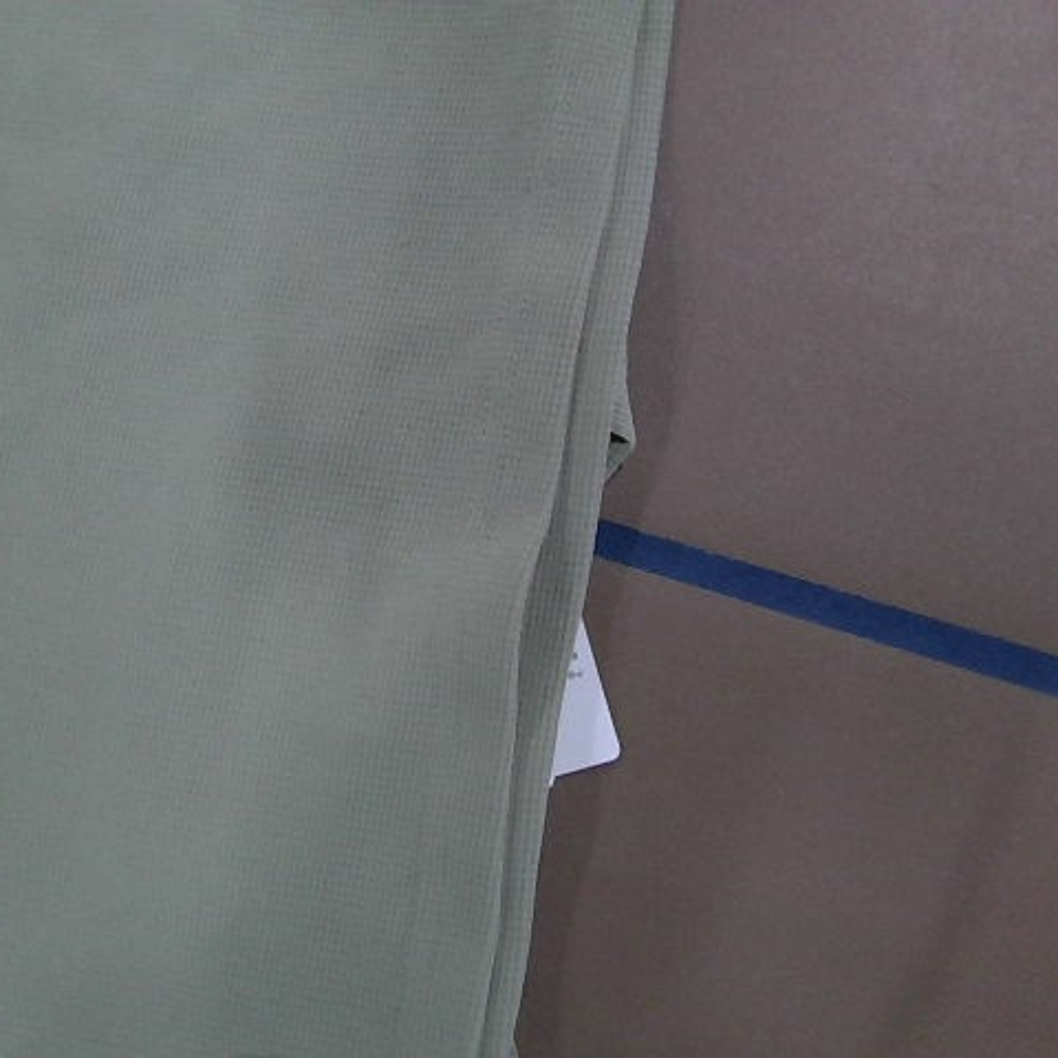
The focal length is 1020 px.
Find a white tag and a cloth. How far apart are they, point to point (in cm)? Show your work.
White tag: pixel (585, 743), depth ≈ 26.2 cm
Cloth: pixel (212, 309), depth ≈ 27.4 cm
Gap across the image ≈ 15.1 cm
Depth gap = 27.4 - 26.2 = 1.2 cm
Total distance = √(gap across the image² + depth gap²) = √(15.1² + 1.2²) = 15.1 cm
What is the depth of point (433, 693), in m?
0.255
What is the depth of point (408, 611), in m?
0.258
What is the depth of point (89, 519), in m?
0.272
